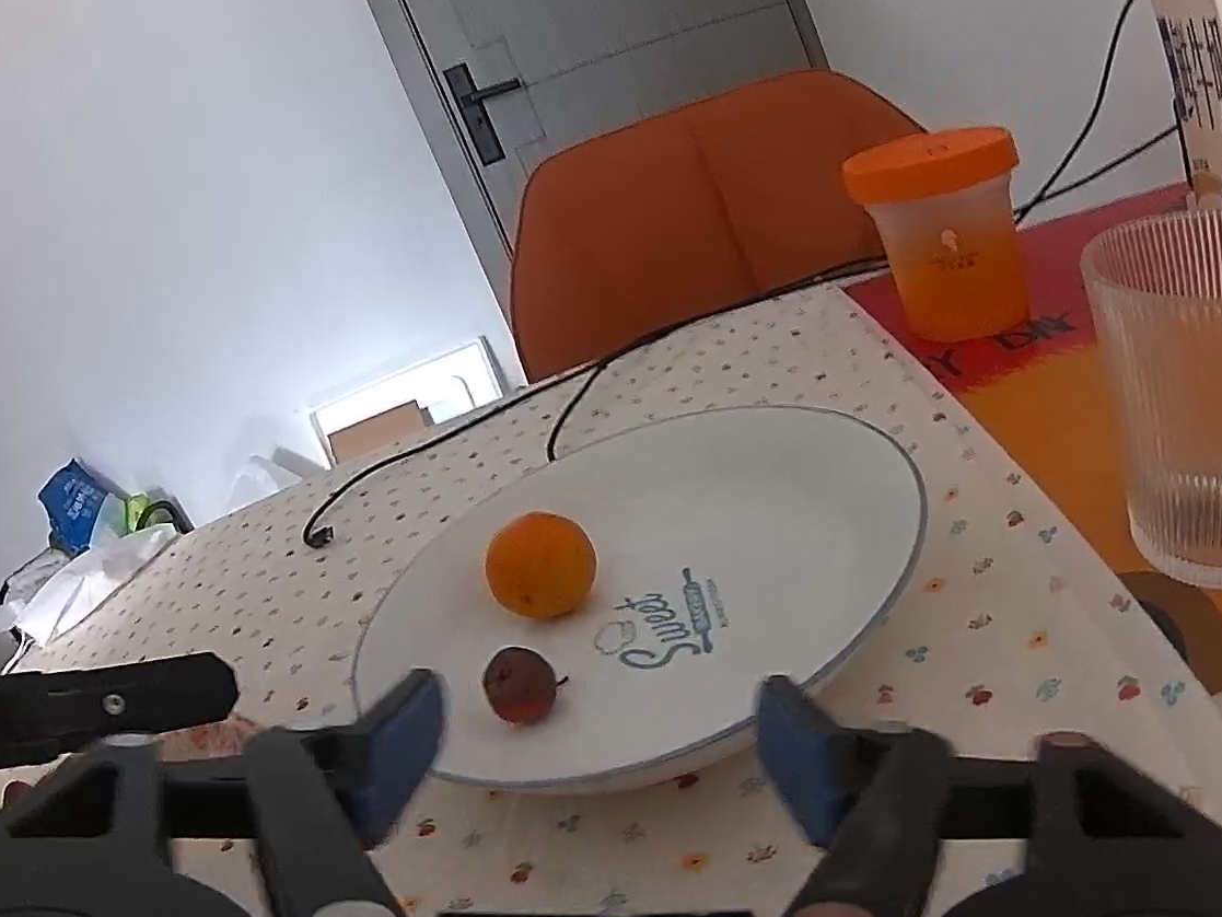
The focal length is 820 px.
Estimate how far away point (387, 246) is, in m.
1.760
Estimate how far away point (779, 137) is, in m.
0.774
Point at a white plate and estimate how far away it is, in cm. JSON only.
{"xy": [752, 537], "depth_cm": 31.5}
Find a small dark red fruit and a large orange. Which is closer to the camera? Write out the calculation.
Small dark red fruit: at (521, 686), depth: about 26.5 cm
Large orange: at (539, 567), depth: about 31.1 cm
Depths: 26.5 < 31.1
Closer to the camera: small dark red fruit
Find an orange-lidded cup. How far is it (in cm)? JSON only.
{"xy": [934, 192], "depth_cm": 37.8}
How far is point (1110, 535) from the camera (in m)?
0.246
